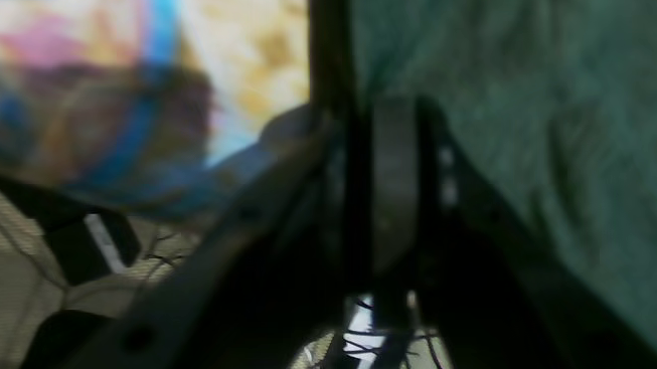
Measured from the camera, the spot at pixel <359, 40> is 10.6cm away.
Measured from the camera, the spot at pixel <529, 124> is 11.6cm away.
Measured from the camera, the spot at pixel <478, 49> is 11.0cm away.
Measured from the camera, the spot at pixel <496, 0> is 10.8cm away.
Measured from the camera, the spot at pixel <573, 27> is 11.1cm away.
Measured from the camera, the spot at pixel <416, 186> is 9.2cm away.
